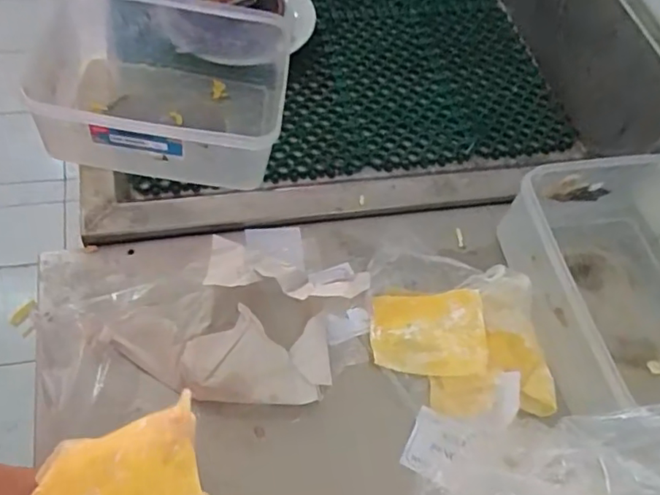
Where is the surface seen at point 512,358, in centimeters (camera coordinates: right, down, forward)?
(19.4, 12.3, 61.9)

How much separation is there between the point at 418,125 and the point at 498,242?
215mm

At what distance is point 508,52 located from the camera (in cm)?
89.9

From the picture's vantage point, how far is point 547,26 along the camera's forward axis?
2.942 feet

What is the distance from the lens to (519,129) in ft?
2.68

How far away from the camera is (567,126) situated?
83.5 cm

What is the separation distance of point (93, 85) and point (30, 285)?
37.09 inches

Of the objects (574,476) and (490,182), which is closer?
(574,476)

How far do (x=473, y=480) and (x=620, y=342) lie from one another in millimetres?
261

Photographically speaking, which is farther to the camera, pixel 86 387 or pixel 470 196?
pixel 470 196

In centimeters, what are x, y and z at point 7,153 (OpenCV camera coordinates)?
(-102.6, -30.0, 165.7)

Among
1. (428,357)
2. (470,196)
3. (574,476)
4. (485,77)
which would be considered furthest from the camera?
(485,77)

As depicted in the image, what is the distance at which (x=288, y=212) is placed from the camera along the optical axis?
0.67 meters

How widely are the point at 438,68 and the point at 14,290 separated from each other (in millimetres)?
1221

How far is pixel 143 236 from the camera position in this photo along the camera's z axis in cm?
62.0

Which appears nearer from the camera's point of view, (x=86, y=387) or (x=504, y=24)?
(x=86, y=387)

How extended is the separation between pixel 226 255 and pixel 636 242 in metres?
0.50

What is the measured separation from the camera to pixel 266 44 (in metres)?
0.74

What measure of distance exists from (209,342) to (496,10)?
0.72m

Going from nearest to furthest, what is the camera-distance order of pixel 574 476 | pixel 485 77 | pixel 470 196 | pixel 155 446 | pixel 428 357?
pixel 155 446 < pixel 574 476 < pixel 428 357 < pixel 470 196 < pixel 485 77

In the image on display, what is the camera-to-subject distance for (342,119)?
30.66 inches

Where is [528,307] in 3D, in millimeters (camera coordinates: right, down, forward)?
(207, 66, 612)

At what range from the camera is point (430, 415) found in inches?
22.06
